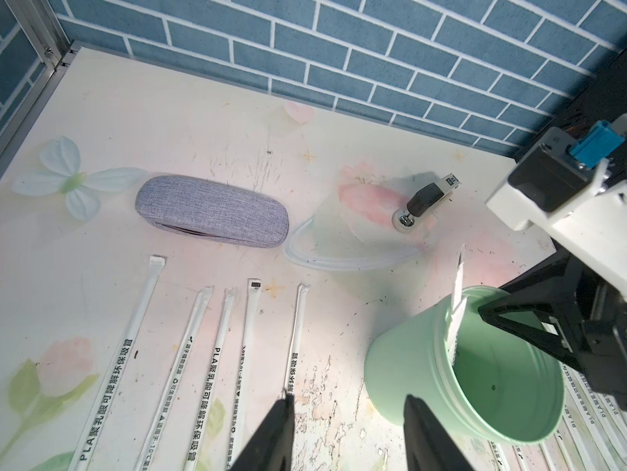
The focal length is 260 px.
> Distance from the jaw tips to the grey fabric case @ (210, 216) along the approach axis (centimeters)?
22 centimeters
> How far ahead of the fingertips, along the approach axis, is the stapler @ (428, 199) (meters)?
0.31 meters
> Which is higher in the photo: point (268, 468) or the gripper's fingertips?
the gripper's fingertips
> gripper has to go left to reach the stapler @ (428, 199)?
no
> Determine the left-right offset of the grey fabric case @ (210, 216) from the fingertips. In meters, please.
0.15 meters left
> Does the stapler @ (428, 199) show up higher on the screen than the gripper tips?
yes
